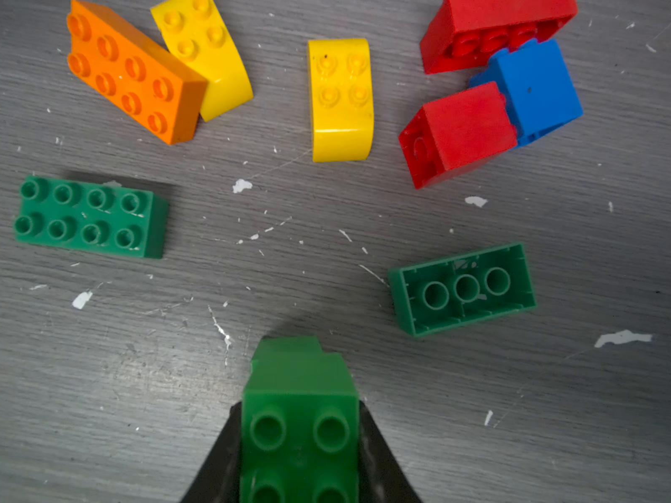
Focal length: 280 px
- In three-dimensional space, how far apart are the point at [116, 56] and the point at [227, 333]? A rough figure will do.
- roughly 0.14 meters
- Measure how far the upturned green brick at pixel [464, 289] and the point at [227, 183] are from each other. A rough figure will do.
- They're about 0.14 meters apart.
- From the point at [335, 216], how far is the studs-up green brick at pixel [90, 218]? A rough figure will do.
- 0.12 meters
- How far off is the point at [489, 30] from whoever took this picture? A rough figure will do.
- About 0.15 meters from the camera.
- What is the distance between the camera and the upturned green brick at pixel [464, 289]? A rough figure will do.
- I'd estimate 0.15 meters.
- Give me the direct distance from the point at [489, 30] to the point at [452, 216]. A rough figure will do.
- 0.09 meters
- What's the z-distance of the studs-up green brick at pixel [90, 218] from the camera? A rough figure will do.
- Estimated at 0.13 meters.
